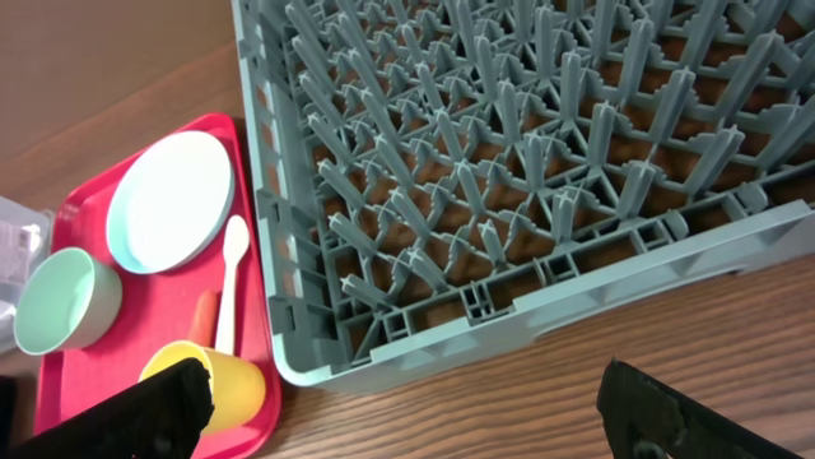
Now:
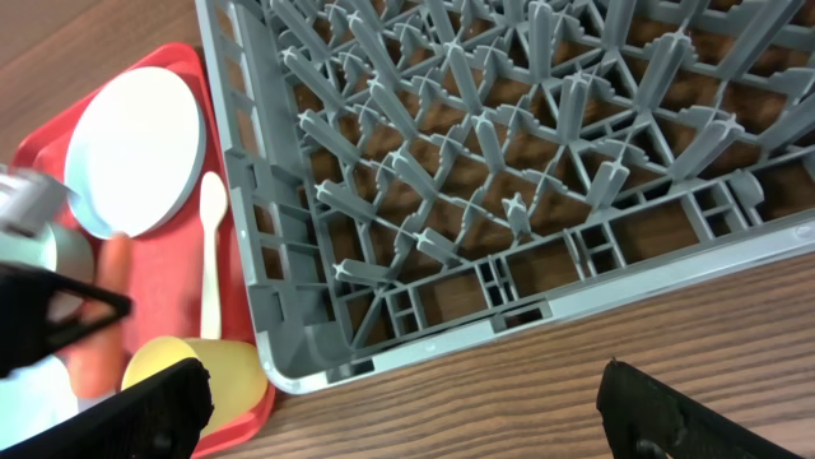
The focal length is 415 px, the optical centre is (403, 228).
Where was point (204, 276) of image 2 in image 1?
[222, 306]
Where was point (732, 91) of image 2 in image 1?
[664, 152]
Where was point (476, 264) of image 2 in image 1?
[461, 290]
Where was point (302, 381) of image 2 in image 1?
[309, 374]
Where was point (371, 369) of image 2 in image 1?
[368, 361]
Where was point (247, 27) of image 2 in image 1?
[279, 100]
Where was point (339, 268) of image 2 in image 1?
[345, 281]
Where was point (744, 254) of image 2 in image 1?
[657, 258]
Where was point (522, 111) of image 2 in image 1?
[498, 165]
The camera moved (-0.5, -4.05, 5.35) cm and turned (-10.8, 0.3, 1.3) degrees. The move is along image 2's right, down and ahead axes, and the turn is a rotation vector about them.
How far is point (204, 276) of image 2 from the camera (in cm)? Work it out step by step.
In image 1: (222, 306)
Lens distortion: small
With the camera's turn undone = (222, 306) rotated by (10.8, -0.3, -1.3) degrees = (224, 231)
Shift in y = 231 - 276 = -45 px
Pixels from centre = 231 - 228 = 3 px
Depth = (focal length × move down - pixels from centre × move ahead) / shift = (415 × (-4.05) - 3 × 5.35) / (-45) = (-1680.75 - 16.05) / (-45) = -1696.8 / (-45) = 37.7 cm
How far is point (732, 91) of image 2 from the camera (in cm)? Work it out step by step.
In image 1: (664, 152)
Lens distortion: small
With the camera's turn undone = (664, 152) rotated by (10.8, -0.3, -1.3) degrees = (673, 61)
Shift in x = 673 - 732 = -59 px
Pixels from centre = 673 - 403 = 270 px
Depth = (focal length × move right - pixels from centre × move ahead) / shift = (415 × (-0.5) - 270 × 5.35) / (-59) = (-207.5 - 1444.5) / (-59) = -1652 / (-59) = 28.0 cm
